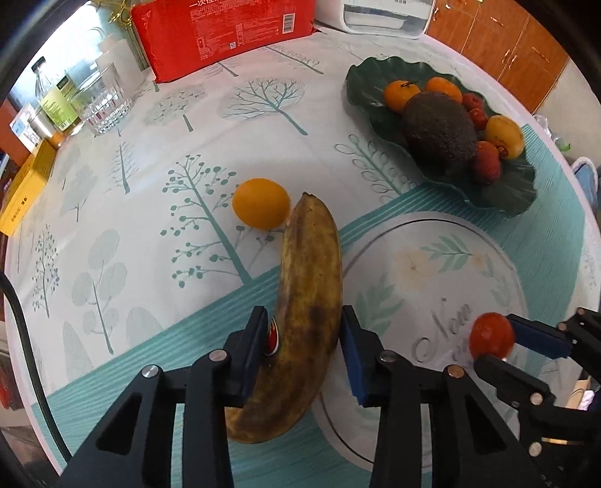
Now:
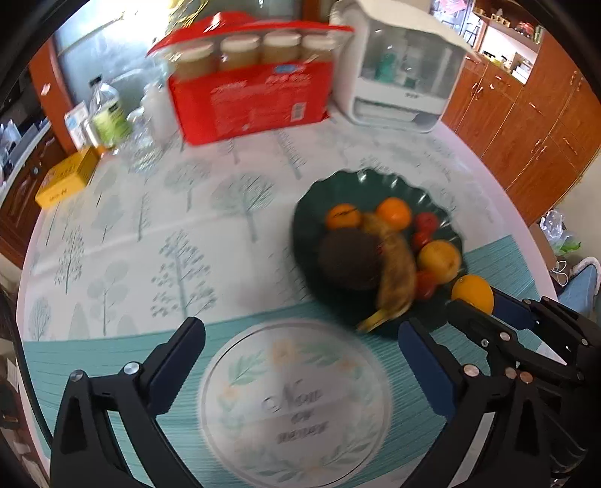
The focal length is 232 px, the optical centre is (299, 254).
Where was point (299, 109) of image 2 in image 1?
[289, 20]
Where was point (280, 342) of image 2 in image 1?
[402, 253]
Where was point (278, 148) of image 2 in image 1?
[279, 56]
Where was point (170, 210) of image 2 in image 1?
[163, 141]
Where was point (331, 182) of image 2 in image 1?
[366, 67]
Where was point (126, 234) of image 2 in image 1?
[107, 194]
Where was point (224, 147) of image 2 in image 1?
[211, 70]
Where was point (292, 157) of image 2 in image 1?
[301, 60]
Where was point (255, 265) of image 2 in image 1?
[321, 160]
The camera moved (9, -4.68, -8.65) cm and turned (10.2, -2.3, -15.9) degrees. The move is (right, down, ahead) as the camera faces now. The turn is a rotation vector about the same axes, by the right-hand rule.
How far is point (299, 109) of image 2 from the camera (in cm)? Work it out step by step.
In image 1: (289, 20)
Lens distortion: too large to triangulate
Depth ≈ 36.9 cm
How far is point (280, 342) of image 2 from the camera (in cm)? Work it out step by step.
In image 1: (402, 253)
Lens distortion: too large to triangulate
Depth ≈ 22.6 cm
